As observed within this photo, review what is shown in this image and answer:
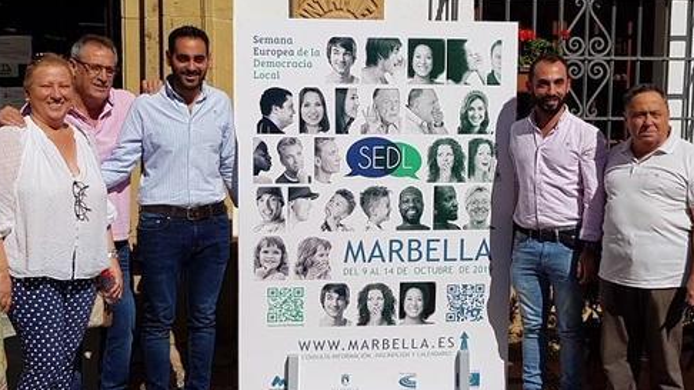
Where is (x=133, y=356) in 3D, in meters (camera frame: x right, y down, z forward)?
(-1.23, 0.93, 5.47)

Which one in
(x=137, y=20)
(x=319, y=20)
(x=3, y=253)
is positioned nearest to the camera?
(x=3, y=253)

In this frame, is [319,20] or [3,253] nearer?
[3,253]

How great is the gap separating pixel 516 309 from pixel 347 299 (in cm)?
129

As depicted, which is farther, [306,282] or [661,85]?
[661,85]

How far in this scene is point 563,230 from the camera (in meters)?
4.36

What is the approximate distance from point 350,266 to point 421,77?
3.24 ft

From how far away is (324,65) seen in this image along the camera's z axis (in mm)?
4474

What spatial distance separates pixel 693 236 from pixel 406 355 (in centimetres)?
153

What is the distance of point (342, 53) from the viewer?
4477 mm

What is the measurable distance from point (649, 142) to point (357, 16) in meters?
2.30

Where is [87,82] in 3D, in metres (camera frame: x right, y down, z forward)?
(-1.19, -0.52, 4.39)

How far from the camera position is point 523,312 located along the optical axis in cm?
455

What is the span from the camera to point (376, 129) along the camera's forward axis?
14.8ft

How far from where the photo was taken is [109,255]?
4.11 m

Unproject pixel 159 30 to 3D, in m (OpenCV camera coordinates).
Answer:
(-1.11, -0.98, 5.61)

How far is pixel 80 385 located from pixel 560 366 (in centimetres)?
234

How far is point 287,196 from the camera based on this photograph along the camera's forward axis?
451 centimetres

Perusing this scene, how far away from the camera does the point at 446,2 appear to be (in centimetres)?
585

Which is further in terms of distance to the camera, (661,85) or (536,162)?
(661,85)

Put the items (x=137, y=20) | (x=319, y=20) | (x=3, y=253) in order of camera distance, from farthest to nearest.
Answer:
(x=137, y=20) → (x=319, y=20) → (x=3, y=253)

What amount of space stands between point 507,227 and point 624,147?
2.50 feet

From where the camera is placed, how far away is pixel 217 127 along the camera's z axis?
439 centimetres
